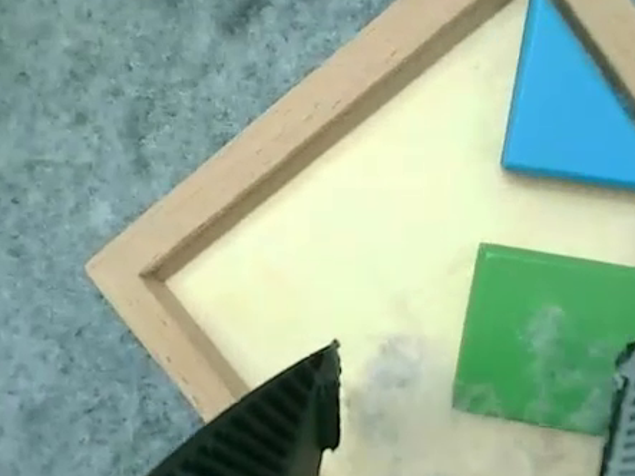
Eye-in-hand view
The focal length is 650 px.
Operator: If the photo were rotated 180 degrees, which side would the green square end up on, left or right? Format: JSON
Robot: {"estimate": "left"}
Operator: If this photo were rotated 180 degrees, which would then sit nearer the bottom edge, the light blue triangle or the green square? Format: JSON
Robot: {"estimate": "the light blue triangle"}
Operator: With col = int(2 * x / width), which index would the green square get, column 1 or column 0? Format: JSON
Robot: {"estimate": "column 1"}
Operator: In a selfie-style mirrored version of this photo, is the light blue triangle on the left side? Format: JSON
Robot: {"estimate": "yes"}
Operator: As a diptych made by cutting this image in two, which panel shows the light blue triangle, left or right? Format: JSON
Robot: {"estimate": "right"}
